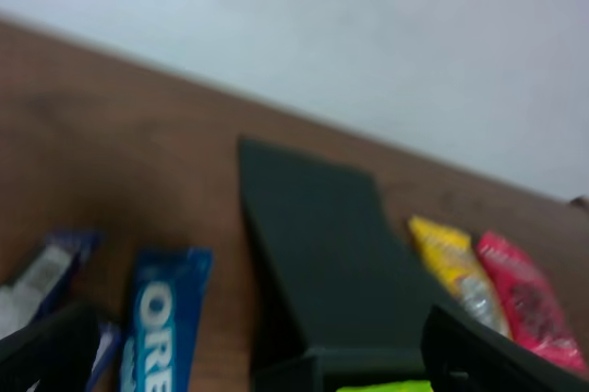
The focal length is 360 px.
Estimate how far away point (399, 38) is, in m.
0.43
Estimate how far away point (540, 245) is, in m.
0.61
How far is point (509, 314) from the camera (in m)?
0.41
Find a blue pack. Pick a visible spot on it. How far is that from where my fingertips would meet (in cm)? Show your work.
Where the fingertips would meet: pixel (254, 322), depth ≈ 9.5 cm
Blue pack: pixel (171, 272), depth ≈ 23.8 cm
Forward = object depth - fingertip depth = 23.8 - 9.5 = 14.3 cm
Right of the fingertips ≈ -5.7 cm
Down from the fingertips ≈ 1.7 cm
Straight-line distance = sqrt(forward^2 + right^2 + down^2) = sqrt(14.3^2 + (-5.7)^2 + 1.7^2) = 15.5 cm
